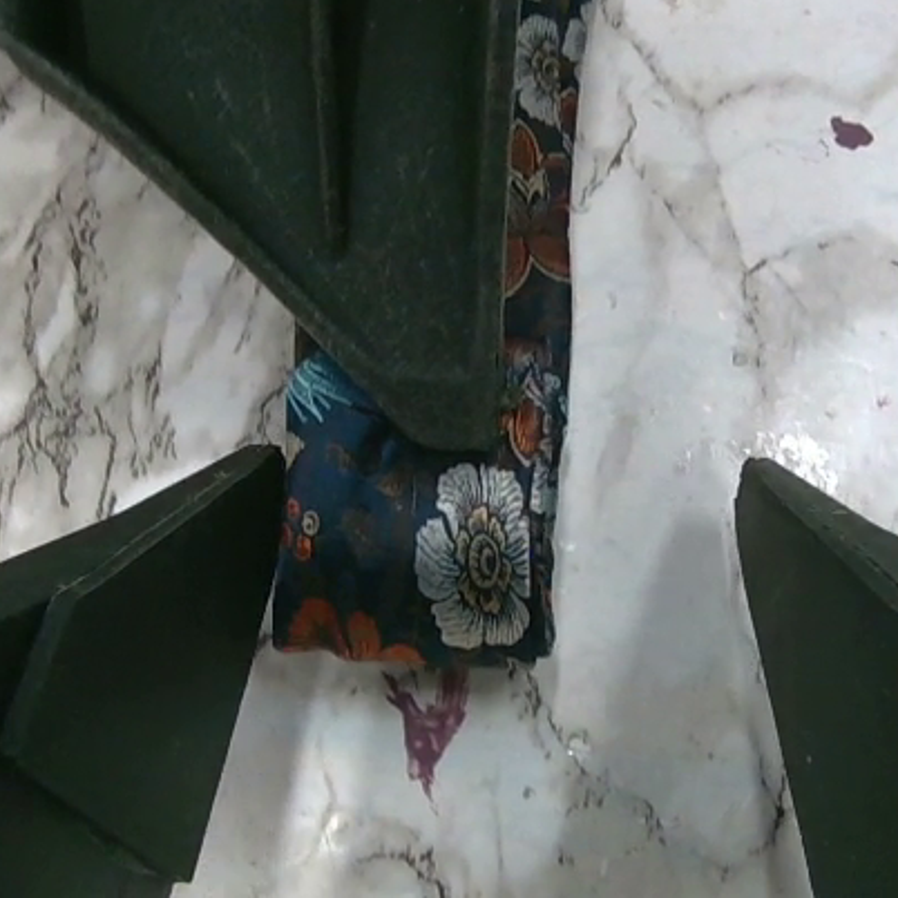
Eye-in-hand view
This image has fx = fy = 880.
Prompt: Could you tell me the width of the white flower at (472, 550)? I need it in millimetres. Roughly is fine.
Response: 16 millimetres

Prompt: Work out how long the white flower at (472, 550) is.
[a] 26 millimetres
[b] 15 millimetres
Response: a

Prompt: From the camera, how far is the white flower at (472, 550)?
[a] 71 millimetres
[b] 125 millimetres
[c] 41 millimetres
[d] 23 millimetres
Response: b

